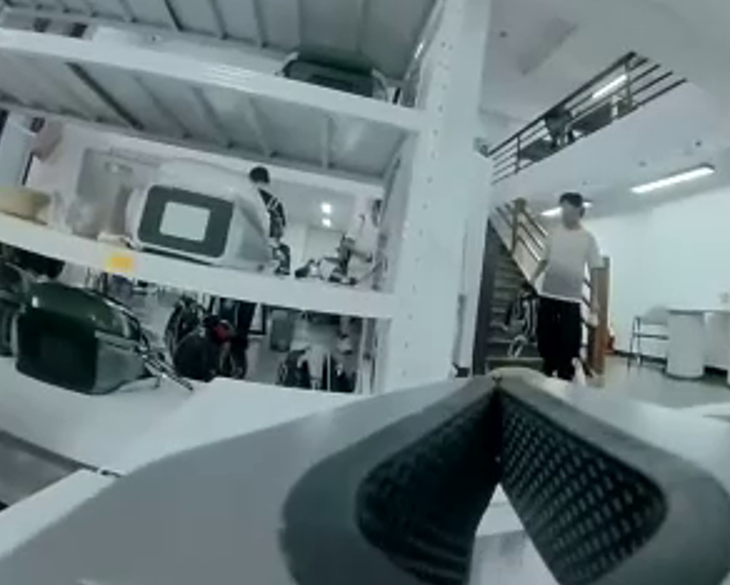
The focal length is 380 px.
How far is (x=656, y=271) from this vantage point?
360.2 cm

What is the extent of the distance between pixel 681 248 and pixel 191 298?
474.4cm

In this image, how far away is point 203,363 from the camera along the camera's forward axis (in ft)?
6.040

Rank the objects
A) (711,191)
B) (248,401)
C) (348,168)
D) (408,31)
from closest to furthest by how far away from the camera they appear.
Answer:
(248,401)
(408,31)
(348,168)
(711,191)

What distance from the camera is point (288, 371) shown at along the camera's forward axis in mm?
1604

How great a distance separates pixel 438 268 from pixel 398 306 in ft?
1.611

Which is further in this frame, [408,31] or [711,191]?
[711,191]

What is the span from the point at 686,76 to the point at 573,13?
38.37 inches

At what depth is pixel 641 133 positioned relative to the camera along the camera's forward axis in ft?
9.354

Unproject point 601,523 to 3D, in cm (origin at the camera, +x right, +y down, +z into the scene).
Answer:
(4.5, 5.3, 6.8)

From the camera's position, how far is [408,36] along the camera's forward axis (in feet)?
3.445

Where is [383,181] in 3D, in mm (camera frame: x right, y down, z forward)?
(56, -397, 1340)

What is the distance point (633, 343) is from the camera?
3.901 m

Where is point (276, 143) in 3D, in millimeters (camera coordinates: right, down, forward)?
(-303, -461, 1190)

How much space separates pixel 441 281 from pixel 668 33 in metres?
2.042

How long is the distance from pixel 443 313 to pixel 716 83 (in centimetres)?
240.8

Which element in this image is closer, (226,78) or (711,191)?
(226,78)

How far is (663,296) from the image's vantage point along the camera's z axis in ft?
11.415

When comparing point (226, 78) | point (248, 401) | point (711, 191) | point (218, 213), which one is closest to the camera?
point (248, 401)

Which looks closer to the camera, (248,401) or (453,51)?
(248,401)

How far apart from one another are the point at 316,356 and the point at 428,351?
760 mm

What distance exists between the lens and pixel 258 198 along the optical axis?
3.232ft

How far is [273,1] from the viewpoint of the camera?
39.84 inches
